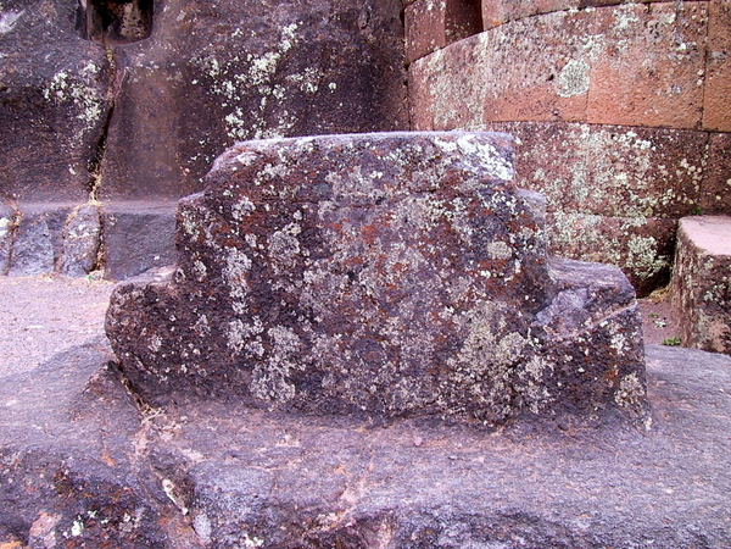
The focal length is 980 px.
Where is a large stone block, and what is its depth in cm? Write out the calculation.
Location: (380, 290)
Edge pixels: (121, 287), (636, 312)
Apparent span = √((636 − 121)² + (312 − 287)²) = 516 px
Physical span ≈ 118.9 cm
Distance from the camera = focal length × physical span / apparent span = 980 × 118.9 / 516 = 225.8 cm
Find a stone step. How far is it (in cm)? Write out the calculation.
Location: (703, 283)
Edge pixels: (702, 216), (704, 349)
Apparent span = √((704 − 702)² + (349 − 216)²) = 133 px
Physical span ≈ 42.4 cm
Distance from the camera = focal length × physical span / apparent span = 980 × 42.4 / 133 = 312.4 cm
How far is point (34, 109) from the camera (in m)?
4.33
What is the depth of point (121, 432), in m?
2.27
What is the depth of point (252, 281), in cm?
229.2
